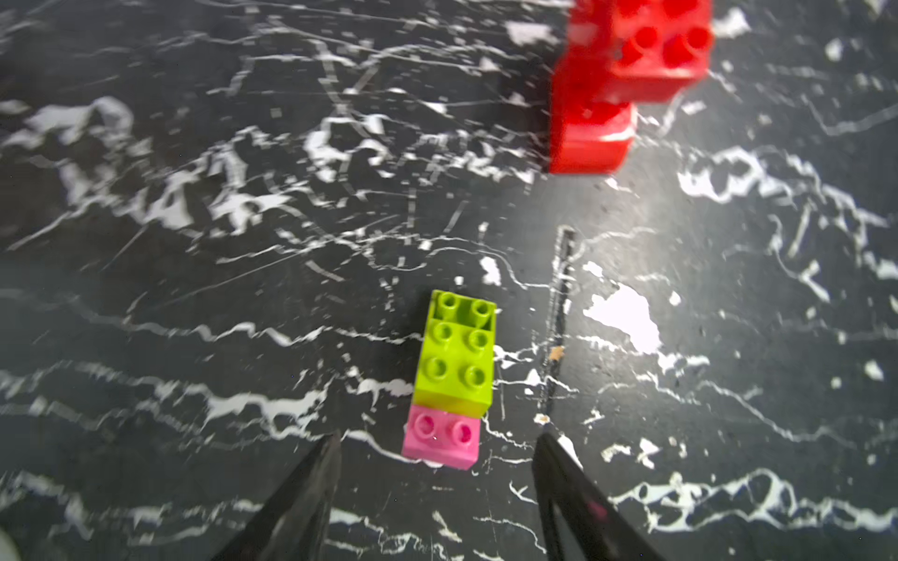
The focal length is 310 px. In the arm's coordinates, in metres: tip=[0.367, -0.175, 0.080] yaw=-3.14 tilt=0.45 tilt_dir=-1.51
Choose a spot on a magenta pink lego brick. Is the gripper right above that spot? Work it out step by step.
Magenta pink lego brick: pixel (441, 435)
Spot straight below the gripper: (440, 405)
Error right in the image ≈ 0.000 m
Error up in the image ≈ -0.014 m
Image right, in the arm's axes = (cos(yaw), sin(yaw)) = (cos(-3.14), sin(-3.14)) = (-1.000, -0.002)
Image up, in the arm's axes = (-sin(yaw), cos(yaw)) = (0.002, -1.000)
Move = error right × image right + error up × image up = 0.000 × (-1.000, -0.002) + (-0.014) × (0.002, -1.000) = (0.000, 0.014) m
New position = tip + move = (0.367, -0.175) + (0.000, 0.014) = (0.367, -0.161) m
Length of the move = √(0.000² + 0.014²) = 0.014 m
Lined up (within 0.02 m)? 0.014 < 0.02, so yes
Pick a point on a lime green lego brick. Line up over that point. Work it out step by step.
Lime green lego brick: pixel (453, 380)
Spot straight below the gripper: (440, 405)
Error right in the image ≈ 0.005 m
Error up in the image ≈ 0.010 m
Image right, in the arm's axes = (cos(yaw), sin(yaw)) = (cos(-3.14), sin(-3.14)) = (-1.000, -0.002)
Image up, in the arm's axes = (-sin(yaw), cos(yaw)) = (0.002, -1.000)
Move = error right × image right + error up × image up = 0.005 × (-1.000, -0.002) + 0.010 × (0.002, -1.000) = (-0.005, -0.010) m
New position = tip + move = (0.367, -0.175) + (-0.005, -0.010) = (0.362, -0.185) m
Length of the move = √((-0.005)² + (-0.010)²) = 0.011 m
Lined up before the move (within 0.02 m)? 0.011 < 0.02, so yes
